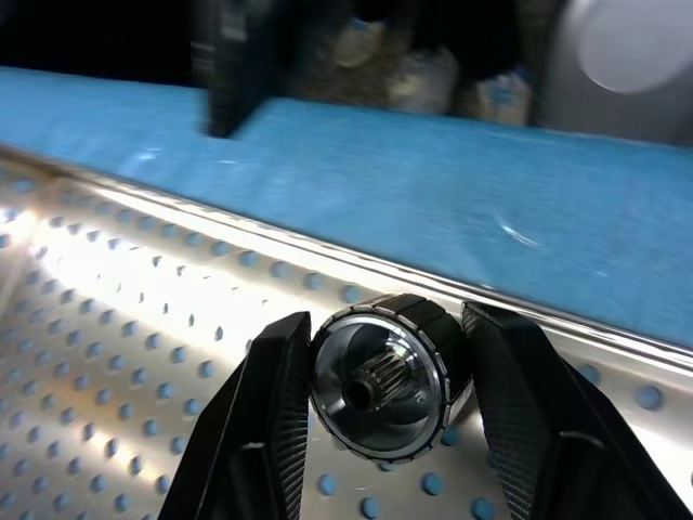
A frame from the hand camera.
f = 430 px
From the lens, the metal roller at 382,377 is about 8.4 cm away.
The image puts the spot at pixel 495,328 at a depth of 8.4 cm.
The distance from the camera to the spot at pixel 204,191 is 16.8 cm.
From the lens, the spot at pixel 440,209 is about 12.8 cm away.
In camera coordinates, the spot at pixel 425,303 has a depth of 9.8 cm.
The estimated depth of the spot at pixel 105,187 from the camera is 19.1 cm.
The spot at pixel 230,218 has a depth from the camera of 16.1 cm.
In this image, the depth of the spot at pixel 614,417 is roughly 6.6 cm.
